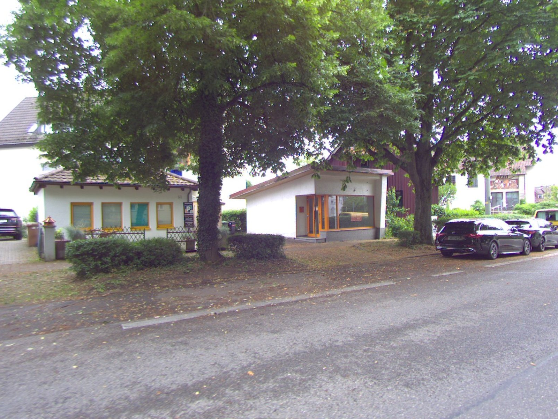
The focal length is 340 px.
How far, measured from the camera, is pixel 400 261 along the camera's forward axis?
35.9ft

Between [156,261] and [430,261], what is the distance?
27.1 ft

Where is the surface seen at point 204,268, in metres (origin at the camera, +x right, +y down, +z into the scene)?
(-1.86, 1.41, 8.45)

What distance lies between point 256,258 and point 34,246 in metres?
9.10

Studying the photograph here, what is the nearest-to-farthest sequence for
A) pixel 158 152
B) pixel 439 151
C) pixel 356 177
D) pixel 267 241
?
pixel 158 152, pixel 267 241, pixel 439 151, pixel 356 177

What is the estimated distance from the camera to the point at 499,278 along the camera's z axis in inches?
315

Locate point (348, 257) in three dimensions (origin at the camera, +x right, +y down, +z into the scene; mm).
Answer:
(2381, 1587, 11802)

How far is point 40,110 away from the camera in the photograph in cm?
777

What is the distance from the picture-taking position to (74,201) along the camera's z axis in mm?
13762

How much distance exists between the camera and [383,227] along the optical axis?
2493 centimetres

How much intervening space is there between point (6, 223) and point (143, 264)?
1326 centimetres

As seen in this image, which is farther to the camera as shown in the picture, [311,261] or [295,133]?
[311,261]

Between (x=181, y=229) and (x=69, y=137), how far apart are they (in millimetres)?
6548

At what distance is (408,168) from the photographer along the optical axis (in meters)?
15.0

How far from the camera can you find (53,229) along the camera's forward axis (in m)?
11.6

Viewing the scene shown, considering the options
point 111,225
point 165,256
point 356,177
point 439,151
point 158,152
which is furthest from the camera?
point 356,177

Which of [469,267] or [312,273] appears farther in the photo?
[469,267]

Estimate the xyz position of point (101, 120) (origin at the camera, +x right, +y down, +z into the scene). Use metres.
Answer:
(-4.80, -2.32, 9.16)

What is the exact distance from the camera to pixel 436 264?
10.2m

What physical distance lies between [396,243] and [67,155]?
12398 mm

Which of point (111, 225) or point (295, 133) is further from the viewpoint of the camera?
point (111, 225)

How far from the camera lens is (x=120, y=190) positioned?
14.7m

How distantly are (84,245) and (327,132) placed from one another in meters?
6.10
